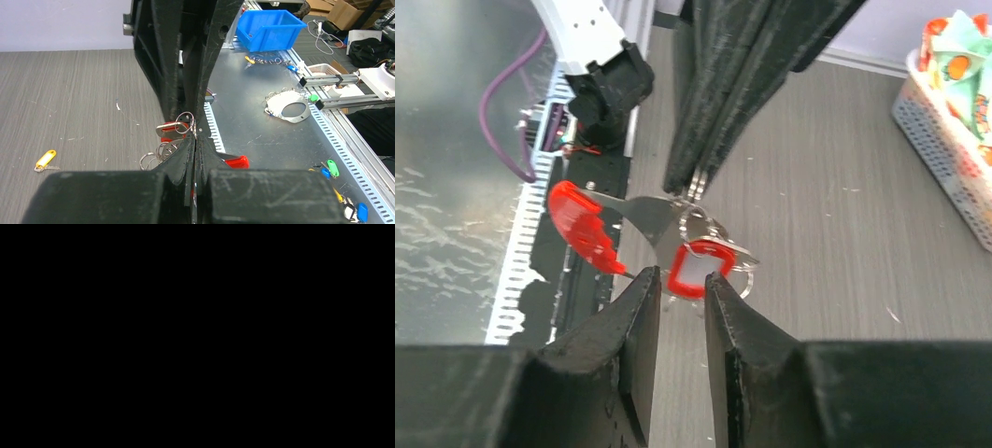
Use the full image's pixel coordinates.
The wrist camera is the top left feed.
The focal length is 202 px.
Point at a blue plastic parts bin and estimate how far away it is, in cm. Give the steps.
Pixel: (268, 29)
Opposite edges: (235, 32), (301, 29)
Span in pixels = √((301 − 235)² + (32 − 29)²) = 66 px
True span ≈ 25.9 cm
Distance = focal length × true span ÷ span in pixels = 202 × 25.9 ÷ 66 = 79.3 cm
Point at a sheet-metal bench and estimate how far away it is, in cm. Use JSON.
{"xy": [261, 131], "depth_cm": 60.5}
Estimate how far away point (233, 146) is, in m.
0.56
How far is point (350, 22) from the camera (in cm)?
251.3
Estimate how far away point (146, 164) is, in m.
0.50
